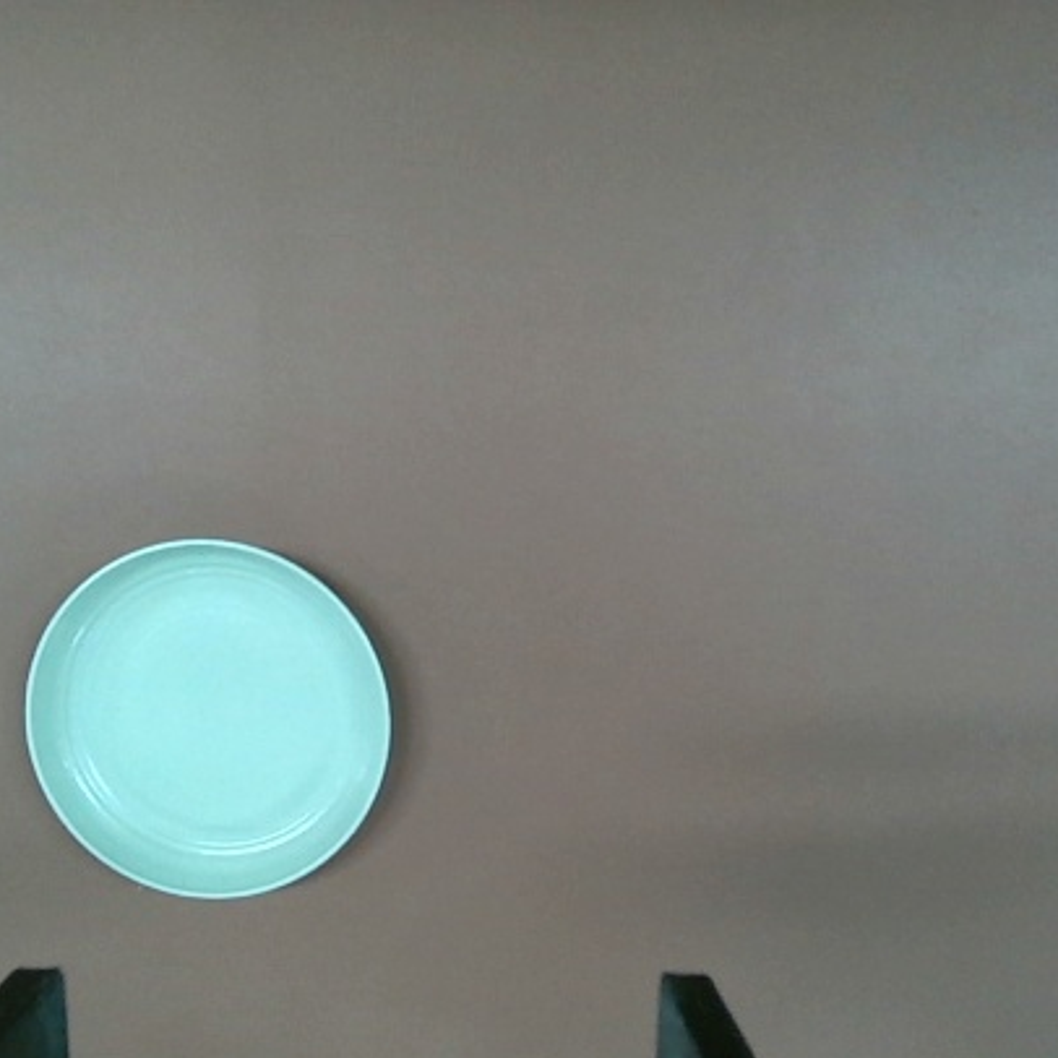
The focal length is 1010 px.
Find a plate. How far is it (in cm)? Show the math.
Location: (209, 715)
Endpoints: (27, 719), (389, 719)
Span in pixels = 389 - 27 = 362 px
Physical span ≈ 19.8 cm
Depth = focal length · physical span / span in pixels = 1010 · 19.8 / 362 = 55.2 cm
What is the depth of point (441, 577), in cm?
55.6
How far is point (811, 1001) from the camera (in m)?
0.59
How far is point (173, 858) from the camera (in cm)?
57.0
